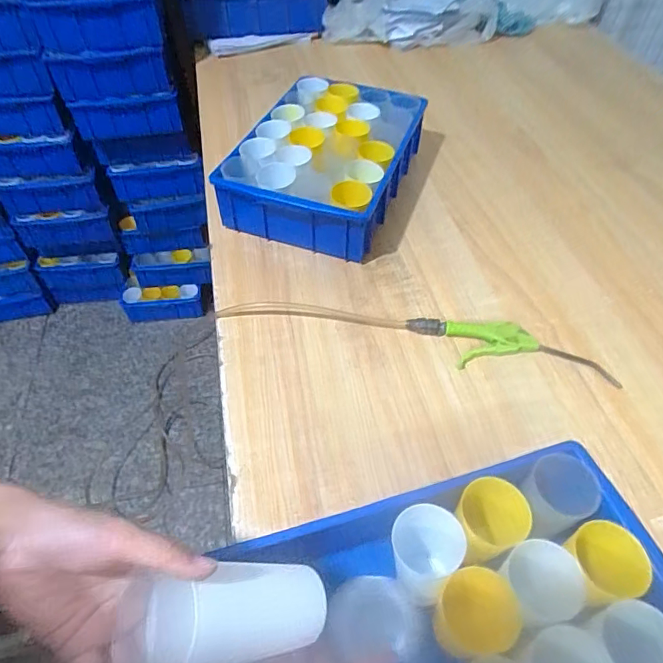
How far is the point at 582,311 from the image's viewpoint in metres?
0.704

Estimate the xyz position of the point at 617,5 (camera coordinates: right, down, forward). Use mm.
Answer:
(769, -877, 1275)

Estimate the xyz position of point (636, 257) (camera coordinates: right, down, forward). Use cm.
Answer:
(50.5, -12.3, 78.5)

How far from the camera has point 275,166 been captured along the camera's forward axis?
2.464ft

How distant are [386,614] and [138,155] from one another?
1.277 metres

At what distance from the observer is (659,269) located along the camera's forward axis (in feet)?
2.511

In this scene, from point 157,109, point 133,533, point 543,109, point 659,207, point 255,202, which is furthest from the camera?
point 157,109

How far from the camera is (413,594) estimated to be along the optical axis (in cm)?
39.6

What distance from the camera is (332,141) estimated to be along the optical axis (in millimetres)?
803

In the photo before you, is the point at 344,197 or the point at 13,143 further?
the point at 13,143

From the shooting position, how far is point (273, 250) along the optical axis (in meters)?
0.814

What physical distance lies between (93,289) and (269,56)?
91.6 cm

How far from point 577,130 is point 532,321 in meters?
0.592

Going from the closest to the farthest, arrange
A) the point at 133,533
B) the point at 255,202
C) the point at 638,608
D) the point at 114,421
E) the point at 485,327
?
the point at 133,533 → the point at 638,608 → the point at 485,327 → the point at 255,202 → the point at 114,421

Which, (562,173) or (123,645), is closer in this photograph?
(123,645)

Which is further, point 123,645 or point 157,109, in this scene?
point 157,109

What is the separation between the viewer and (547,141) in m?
1.009

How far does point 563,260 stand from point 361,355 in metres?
0.382

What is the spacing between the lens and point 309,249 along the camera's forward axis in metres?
0.800

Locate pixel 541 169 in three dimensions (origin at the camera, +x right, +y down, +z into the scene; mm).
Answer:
(417, -321, 943)

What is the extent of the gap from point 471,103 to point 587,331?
625 mm

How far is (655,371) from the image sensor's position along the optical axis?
64.4cm

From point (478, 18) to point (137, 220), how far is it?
1088 mm
